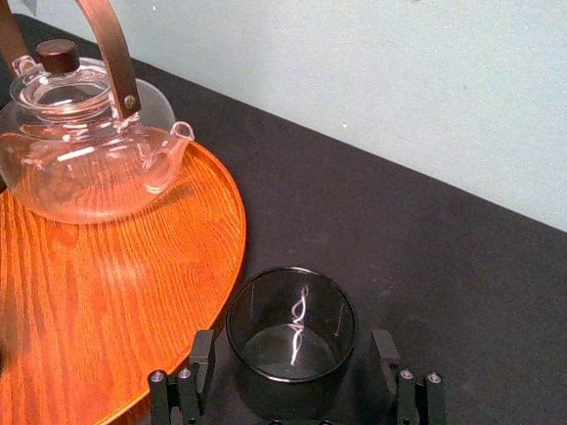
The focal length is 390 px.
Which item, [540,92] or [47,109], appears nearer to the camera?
[47,109]

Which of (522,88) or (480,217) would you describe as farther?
(480,217)

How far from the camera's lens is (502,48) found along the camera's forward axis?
11.71 inches

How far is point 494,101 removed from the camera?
0.320m

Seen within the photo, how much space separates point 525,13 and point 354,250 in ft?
0.685

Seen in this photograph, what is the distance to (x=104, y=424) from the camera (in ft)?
0.606

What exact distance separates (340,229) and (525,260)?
0.147 metres

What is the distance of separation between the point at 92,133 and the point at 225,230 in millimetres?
120

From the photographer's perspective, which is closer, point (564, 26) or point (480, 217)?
point (564, 26)

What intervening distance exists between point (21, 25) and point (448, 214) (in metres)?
0.779

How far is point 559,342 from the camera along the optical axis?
0.250 meters

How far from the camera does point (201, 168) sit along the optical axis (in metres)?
0.371

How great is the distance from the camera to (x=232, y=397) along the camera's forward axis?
0.714 ft

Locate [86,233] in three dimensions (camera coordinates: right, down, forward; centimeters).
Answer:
(-15.8, 1.7, 30.5)

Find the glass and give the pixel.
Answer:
(291, 330)

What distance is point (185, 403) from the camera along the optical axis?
0.141 metres

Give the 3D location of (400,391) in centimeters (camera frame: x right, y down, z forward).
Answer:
(4.5, 6.9, 14.5)

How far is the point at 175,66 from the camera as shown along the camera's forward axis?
0.539 meters
